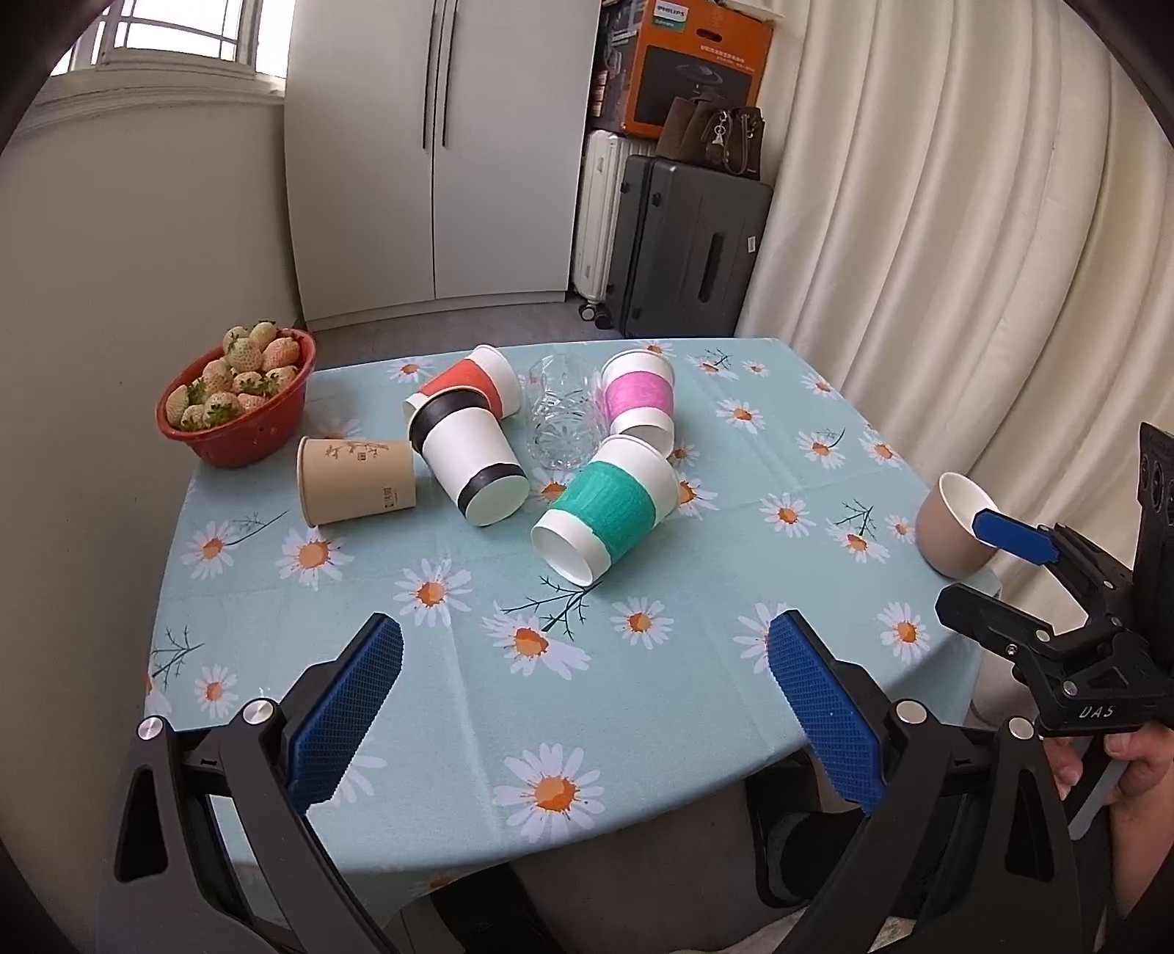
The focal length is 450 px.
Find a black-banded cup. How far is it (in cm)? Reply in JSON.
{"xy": [474, 459], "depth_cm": 31.2}
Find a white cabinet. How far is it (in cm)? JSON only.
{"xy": [441, 147], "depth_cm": 109.2}
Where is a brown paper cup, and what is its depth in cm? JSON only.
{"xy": [356, 481], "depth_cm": 29.4}
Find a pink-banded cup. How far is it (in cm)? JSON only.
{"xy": [639, 401], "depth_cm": 38.4}
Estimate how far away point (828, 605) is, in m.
0.32
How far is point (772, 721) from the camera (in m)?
0.25
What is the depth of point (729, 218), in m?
1.06
